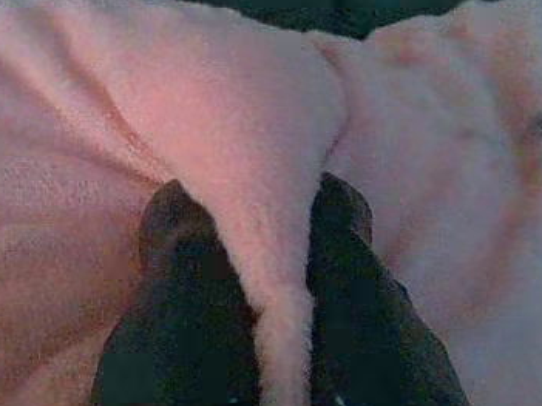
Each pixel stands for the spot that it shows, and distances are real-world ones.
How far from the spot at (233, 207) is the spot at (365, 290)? 1.7 centimetres
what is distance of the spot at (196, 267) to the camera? 6.8 centimetres
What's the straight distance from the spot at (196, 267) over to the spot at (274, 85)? 3.4 centimetres
